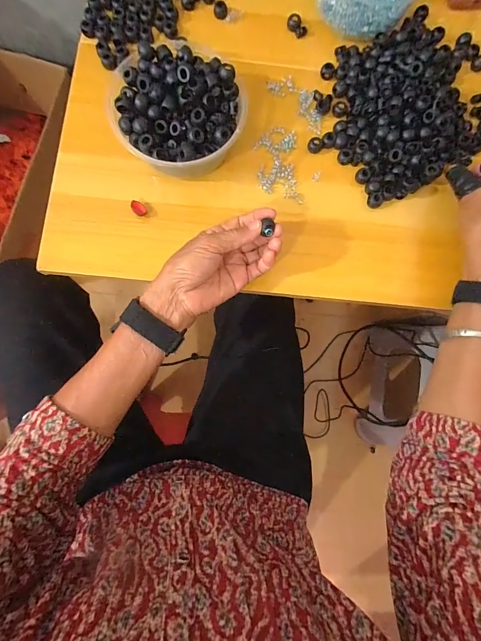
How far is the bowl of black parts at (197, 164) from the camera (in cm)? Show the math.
Opposite edges: (107, 96), (239, 137)
Actual span ≈ 15.4 cm
Span in pixels = √((239 − 107)² + (137 − 96)²) = 138 px
Focal length ≈ 310 px
Depth = focal length × actual span ÷ span in pixels = 310 × 15.4 ÷ 138 = 34.6 cm
